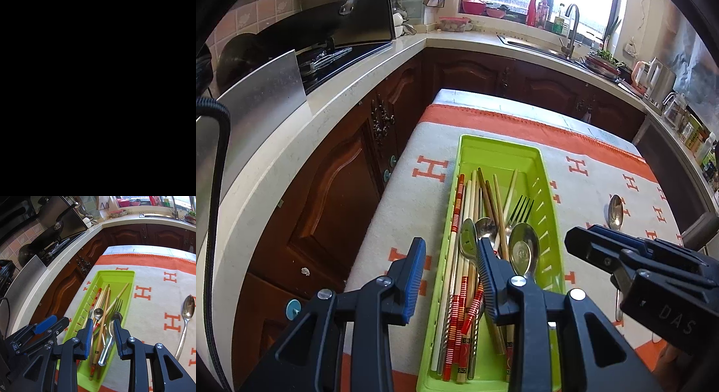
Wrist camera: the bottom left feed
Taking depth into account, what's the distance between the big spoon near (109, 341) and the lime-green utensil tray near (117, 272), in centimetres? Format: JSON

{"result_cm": 18.5}

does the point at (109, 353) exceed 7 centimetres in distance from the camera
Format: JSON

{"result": true}

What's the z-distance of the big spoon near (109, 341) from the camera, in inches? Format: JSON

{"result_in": 7.1}

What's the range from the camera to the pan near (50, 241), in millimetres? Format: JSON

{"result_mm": 496}

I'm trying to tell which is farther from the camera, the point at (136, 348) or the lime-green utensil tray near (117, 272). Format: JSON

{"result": "lime-green utensil tray near (117, 272)"}

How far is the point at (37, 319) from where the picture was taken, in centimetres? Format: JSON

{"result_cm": 30.6}

